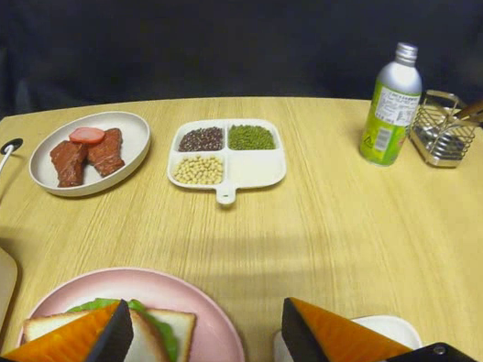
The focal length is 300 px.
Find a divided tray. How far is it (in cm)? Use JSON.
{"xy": [257, 168], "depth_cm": 39.6}
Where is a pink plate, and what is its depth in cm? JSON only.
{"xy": [225, 356], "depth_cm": 21.3}
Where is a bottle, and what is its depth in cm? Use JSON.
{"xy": [391, 108], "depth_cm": 33.1}
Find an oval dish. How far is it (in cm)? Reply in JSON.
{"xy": [131, 163], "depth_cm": 39.3}
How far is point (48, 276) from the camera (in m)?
0.29
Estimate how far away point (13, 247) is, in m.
0.32
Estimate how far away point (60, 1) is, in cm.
52.5
